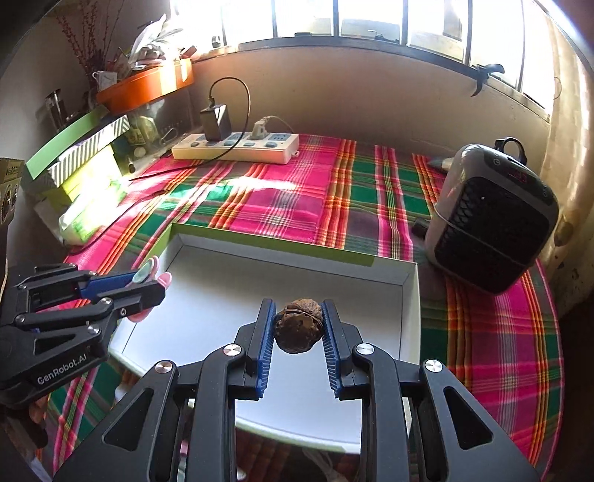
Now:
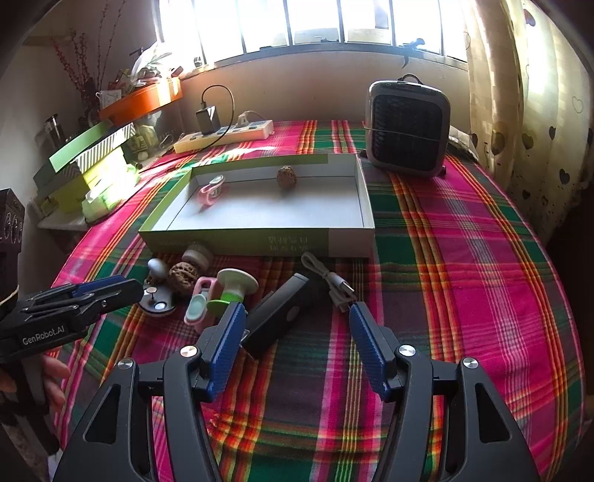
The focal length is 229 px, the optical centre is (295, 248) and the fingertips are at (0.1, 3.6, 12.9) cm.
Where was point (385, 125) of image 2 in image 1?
[468, 223]
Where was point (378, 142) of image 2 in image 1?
[448, 239]
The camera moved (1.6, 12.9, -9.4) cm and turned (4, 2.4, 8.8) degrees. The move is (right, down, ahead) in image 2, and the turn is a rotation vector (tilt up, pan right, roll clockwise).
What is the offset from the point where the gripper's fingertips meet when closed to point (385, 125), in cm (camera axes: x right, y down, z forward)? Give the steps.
Match in image 1: (468, 223)
Lens distortion: too large to triangulate
Depth ≈ 24.9 cm
Right of the camera ≈ 11.7 cm
Down from the camera ≈ -16.0 cm
Offset = (right, down, depth) - fingertips = (11.7, -16.0, 24.9) - (0.1, 3.6, 12.9) = (11.6, -19.6, 12.0) cm
If I closed now, would that point be between the fingertips? no
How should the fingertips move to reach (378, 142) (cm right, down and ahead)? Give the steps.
Match in image 1: (448, 239)
Lens distortion: too large to triangulate
Depth ≈ 27.0 cm
Right of the camera ≈ 11.1 cm
Down from the camera ≈ -14.4 cm
Offset = (right, down, depth) - fingertips = (11.1, -14.4, 27.0) - (0.1, 3.6, 12.9) = (11.0, -18.0, 14.1) cm
If I closed now, would that point be between the fingertips? no
